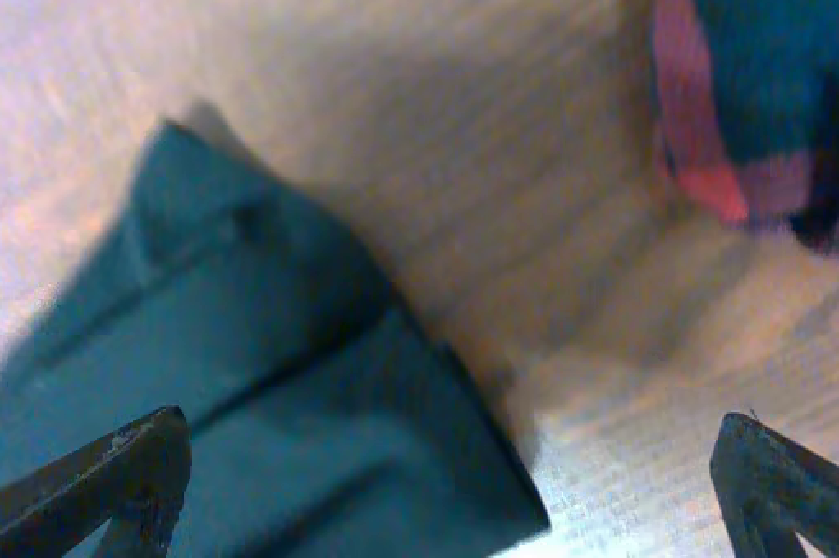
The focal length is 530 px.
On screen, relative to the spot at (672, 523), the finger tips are higher.
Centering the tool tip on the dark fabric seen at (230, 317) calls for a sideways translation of 6.6 cm to the left.
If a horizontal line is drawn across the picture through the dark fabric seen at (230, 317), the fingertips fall below it.
